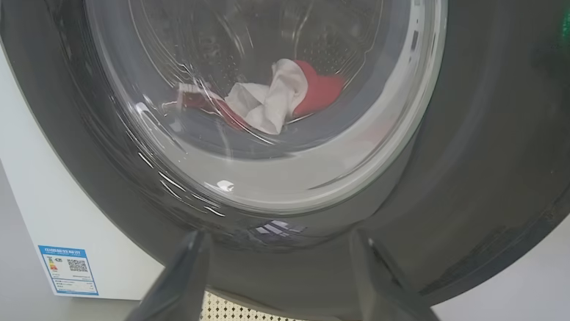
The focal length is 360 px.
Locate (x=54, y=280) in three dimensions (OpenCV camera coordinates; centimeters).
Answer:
(-36.2, 18.9, 53.7)

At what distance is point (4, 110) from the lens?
0.381 metres

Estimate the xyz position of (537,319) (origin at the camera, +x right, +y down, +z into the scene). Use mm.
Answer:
(481, 302, 651)

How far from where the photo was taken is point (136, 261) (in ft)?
1.695

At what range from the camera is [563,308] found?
2.233 ft

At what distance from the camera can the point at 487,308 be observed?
26.03 inches

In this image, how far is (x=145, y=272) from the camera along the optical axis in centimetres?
53.1

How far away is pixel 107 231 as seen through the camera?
48.1 centimetres

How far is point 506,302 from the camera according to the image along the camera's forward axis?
677 mm

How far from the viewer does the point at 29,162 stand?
419 millimetres

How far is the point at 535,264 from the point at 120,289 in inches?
33.61

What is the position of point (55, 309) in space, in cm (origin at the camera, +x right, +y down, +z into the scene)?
(-37.7, 24.6, 55.7)

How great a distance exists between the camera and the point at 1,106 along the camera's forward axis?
378 millimetres
